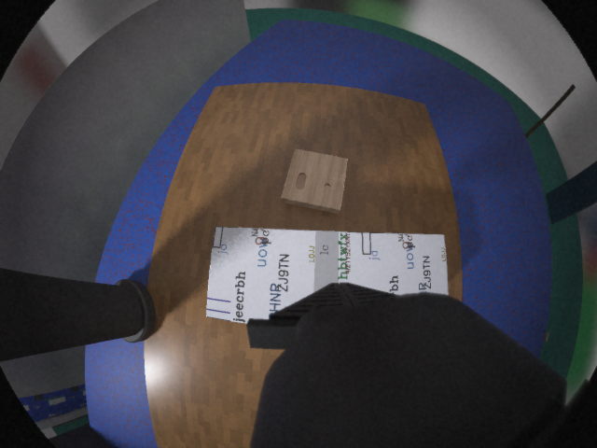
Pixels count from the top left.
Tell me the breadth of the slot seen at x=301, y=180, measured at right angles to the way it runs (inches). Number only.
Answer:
0.4
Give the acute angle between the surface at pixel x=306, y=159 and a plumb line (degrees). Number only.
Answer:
90
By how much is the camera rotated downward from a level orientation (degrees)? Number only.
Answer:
73
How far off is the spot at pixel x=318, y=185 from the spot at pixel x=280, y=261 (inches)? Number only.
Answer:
4.7
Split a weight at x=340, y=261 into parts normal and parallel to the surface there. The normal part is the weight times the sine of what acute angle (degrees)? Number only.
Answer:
90
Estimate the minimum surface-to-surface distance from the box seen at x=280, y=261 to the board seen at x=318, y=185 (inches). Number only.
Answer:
1.6
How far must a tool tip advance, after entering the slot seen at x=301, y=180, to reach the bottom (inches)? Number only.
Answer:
0.2
